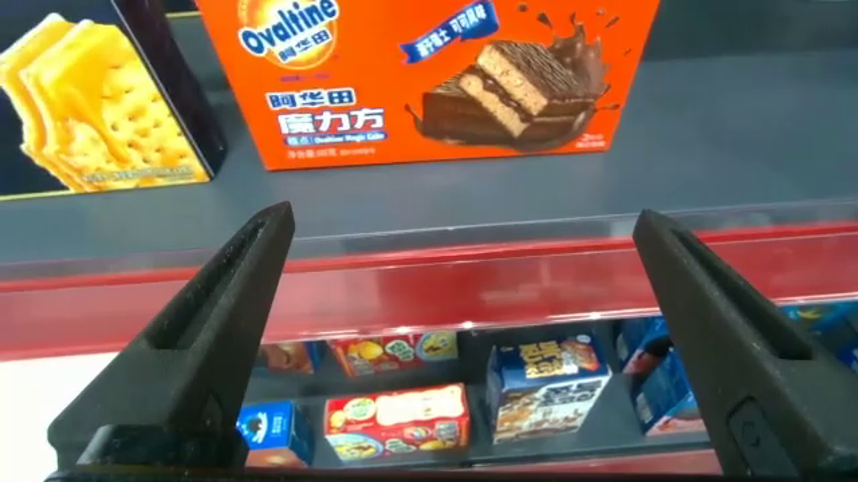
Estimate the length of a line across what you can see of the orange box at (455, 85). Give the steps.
Physical size ≈ 16.9 cm
Edges: (232, 85), (629, 85)
Size in pixels = 629 - 232 = 397 px
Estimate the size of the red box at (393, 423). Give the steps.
Physical size ≈ 14.0 cm
Edges: (324, 432), (468, 414)
Size in pixels = √((468 - 324)² + (432 - 414)²) = 145 px
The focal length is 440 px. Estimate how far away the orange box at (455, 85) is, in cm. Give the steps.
Depth = focal length × physical size / size in pixels = 440 × 16.9 / 397 = 18.7 cm
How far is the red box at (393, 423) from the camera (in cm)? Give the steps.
Depth = focal length × physical size / size in pixels = 440 × 14.0 / 145 = 42.5 cm
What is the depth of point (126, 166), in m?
0.202
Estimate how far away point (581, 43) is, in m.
0.176
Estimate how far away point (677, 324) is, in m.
0.105
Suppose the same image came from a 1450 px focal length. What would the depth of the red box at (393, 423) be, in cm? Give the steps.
Depth = focal length × physical size / size in pixels = 1450 × 14.0 / 145 = 140.0 cm
